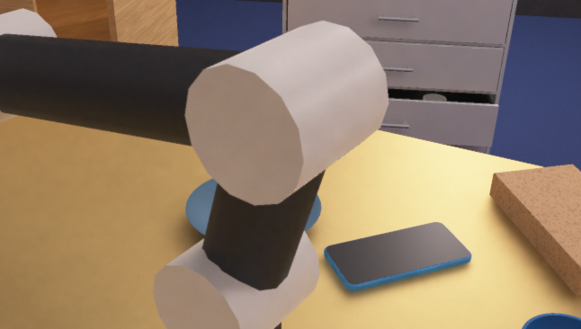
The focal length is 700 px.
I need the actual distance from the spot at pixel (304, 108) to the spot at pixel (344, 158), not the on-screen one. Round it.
57 cm
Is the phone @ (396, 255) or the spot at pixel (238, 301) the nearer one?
the spot at pixel (238, 301)
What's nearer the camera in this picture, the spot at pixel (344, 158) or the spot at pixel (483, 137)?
the spot at pixel (344, 158)
